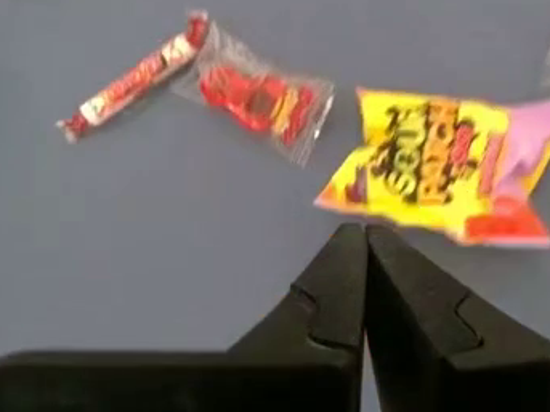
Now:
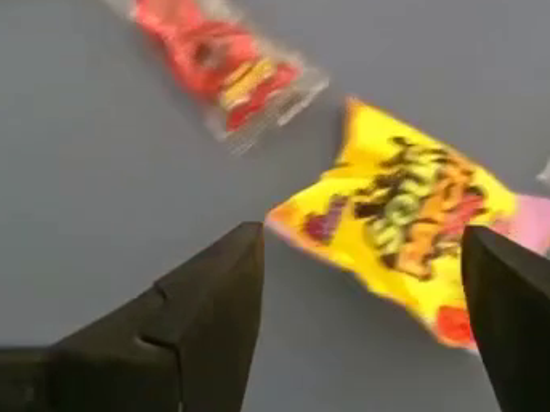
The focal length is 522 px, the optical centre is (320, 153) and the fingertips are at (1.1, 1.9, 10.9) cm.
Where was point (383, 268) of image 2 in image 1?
[409, 205]
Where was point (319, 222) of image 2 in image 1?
[354, 189]
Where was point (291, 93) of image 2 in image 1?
[317, 106]
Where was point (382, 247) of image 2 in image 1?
[402, 191]
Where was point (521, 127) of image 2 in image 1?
[509, 49]
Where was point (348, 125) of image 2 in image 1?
[361, 111]
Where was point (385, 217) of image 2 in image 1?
[396, 169]
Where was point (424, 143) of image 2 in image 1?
[410, 104]
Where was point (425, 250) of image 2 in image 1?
[439, 181]
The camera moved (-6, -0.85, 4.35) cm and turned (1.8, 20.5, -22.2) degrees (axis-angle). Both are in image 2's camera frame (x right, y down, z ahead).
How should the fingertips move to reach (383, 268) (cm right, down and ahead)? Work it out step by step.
Match in image 1: (409, 205)
Lens distortion: small
Without the rotation = (409, 205) rotated by (-1.8, -20.5, 22.2) degrees = (195, 216)
Parallax in x = 195 − 383 = -188 px
Pixels from centre = 195 − 320 = -125 px
Depth = (focal length × move right − pixels from centre × move ahead) / parallax = (522 × (-6) − (-125) × 4.35) / (-188) = (-3132 − (-543.75)) / (-188) = -2588.25 / (-188) = 13.8 cm
Right of the camera = (x − centre x) × depth / focal length = (383 − 320) × 13.8 / 522 = 1.7 cm
Down from the camera = (y − centre y) × depth / focal length = (268 − 153) × 13.8 / 522 = 3.0 cm
Offset = (right, down, depth) − fingertips = (1.7, 3.0, 13.8) − (1.1, 1.9, 10.9) = (0.6, 1.1, 2.9) cm
Between the fingers? no
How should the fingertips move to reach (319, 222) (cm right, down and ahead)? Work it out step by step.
Match in image 1: (354, 189)
Lens distortion: small
Without the rotation = (354, 189) rotated by (-1.8, -20.5, 22.2) degrees = (147, 181)
Parallax in x = 147 − 319 = -172 px
Pixels from centre = 147 − 320 = -173 px
Depth = (focal length × move right − pixels from centre × move ahead) / parallax = (522 × (-6) − (-173) × 4.35) / (-172) = (-3132 − (-752.55)) / (-172) = -2379.45 / (-172) = 13.8 cm
Right of the camera = (x − centre x) × depth / focal length = (319 − 320) × 13.8 / 522 = 0.0 cm
Down from the camera = (y − centre y) × depth / focal length = (222 − 153) × 13.8 / 522 = 1.8 cm
Offset = (right, down, depth) − fingertips = (0.0, 1.8, 13.8) − (1.1, 1.9, 10.9) = (-1.1, -0.1, 2.9) cm
Between the fingers? no
